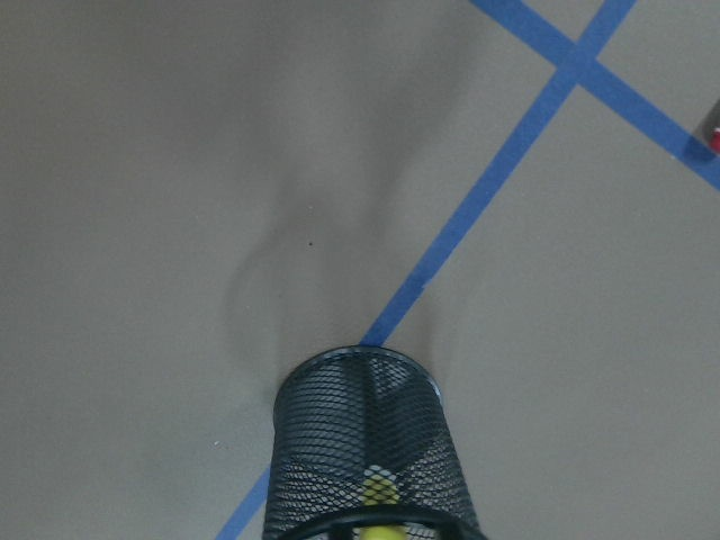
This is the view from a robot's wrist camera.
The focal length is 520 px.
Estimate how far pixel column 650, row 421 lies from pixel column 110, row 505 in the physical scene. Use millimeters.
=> About 283 millimeters
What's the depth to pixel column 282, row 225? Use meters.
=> About 0.212 meters
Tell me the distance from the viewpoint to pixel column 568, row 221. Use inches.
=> About 8.6 inches
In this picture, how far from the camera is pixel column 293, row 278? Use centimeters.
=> About 22.3 centimeters
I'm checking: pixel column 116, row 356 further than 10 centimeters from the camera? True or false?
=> True
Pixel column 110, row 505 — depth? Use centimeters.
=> About 27.1 centimeters
